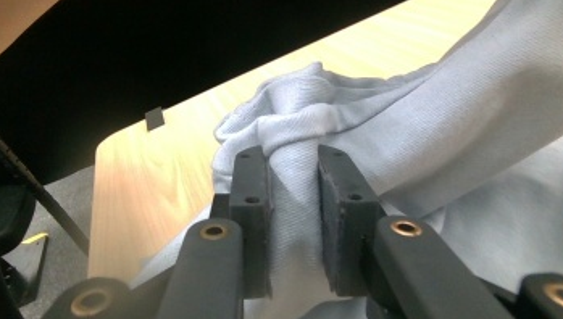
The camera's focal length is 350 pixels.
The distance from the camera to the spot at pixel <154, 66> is 121.5 cm.
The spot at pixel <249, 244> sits 7.6 cm from the camera.
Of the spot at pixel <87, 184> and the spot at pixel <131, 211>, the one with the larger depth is the spot at pixel <87, 184>.
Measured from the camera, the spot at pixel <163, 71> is 123.6 cm away.
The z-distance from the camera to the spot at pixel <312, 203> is 9.0 cm.
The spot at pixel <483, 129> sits 11.1 cm from the camera.
